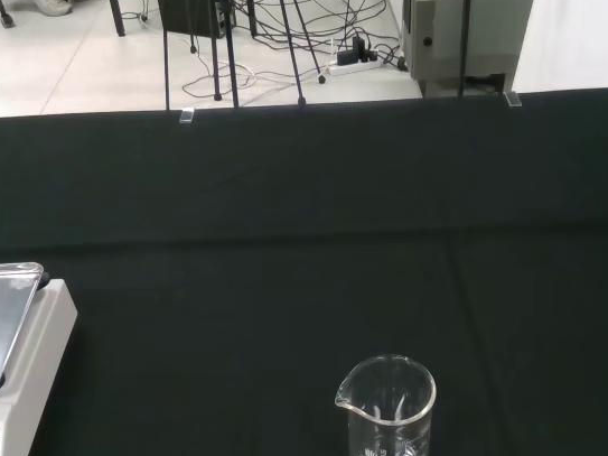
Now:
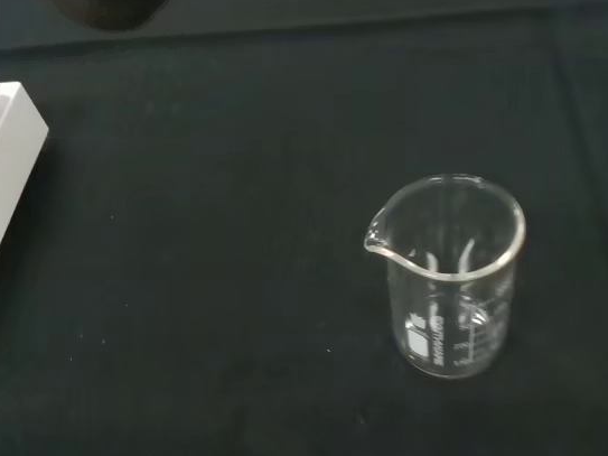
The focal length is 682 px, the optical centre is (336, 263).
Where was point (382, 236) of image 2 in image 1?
[346, 396]
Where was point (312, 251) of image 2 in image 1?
[288, 406]
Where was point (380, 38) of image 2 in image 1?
[328, 247]
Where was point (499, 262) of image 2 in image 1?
[421, 413]
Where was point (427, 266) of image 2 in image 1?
[374, 415]
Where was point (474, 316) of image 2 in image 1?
[406, 450]
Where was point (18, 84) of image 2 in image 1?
[62, 281]
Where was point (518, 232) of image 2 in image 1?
[433, 393]
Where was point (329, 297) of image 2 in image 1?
[302, 440]
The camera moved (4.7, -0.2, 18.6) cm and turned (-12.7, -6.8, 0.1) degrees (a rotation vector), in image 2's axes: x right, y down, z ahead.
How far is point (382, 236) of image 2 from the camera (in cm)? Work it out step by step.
Match in image 1: (346, 396)
Lens distortion: small
With the camera's turn undone = (346, 396) rotated by (12.7, 6.8, -0.1) degrees = (427, 243)
Parallax in x = 427 − 382 = 45 px
Pixels from centre = 427 − 336 = 91 px
Depth = (focal length × move right − pixels from centre × move ahead) / parallax = (682 × 4.7 − 91 × 18.6) / 45 = (3205.4 − 1692.6) / 45 = 1512.8 / 45 = 33.6 cm
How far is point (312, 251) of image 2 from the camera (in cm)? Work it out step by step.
Match in image 1: (288, 406)
Lens distortion: small
With the camera's turn undone = (288, 406) rotated by (12.7, 6.8, -0.1) degrees = (370, 253)
Parallax in x = 370 − 312 = 58 px
Pixels from centre = 370 − 336 = 34 px
Depth = (focal length × move right − pixels from centre × move ahead) / parallax = (682 × 4.7 − 34 × 18.6) / 58 = (3205.4 − 632.4) / 58 = 2573 / 58 = 44.4 cm
